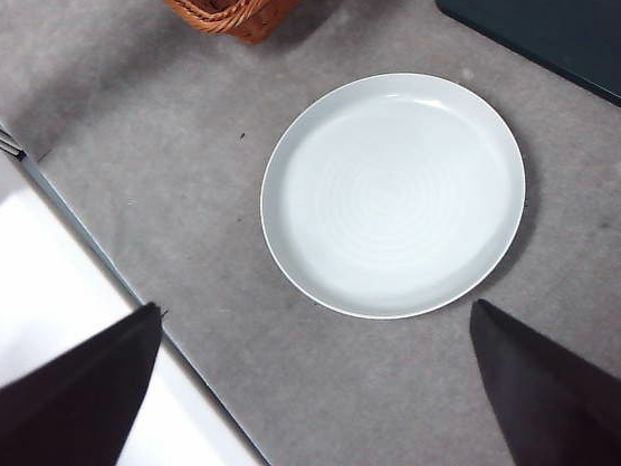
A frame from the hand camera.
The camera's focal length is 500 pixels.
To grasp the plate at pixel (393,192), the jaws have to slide right.
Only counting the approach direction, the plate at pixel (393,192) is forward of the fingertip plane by 9.4 in.
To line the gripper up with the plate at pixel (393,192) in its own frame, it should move 2.2 in to the right and 2.3 in down.
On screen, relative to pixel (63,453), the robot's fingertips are higher.
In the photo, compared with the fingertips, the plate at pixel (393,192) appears higher.
